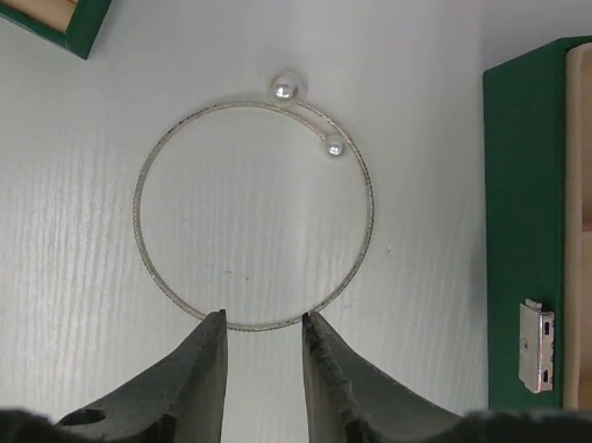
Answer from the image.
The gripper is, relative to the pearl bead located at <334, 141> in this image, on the left.
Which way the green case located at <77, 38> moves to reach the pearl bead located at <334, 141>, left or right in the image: right.
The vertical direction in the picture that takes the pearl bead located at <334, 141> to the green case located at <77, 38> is up.
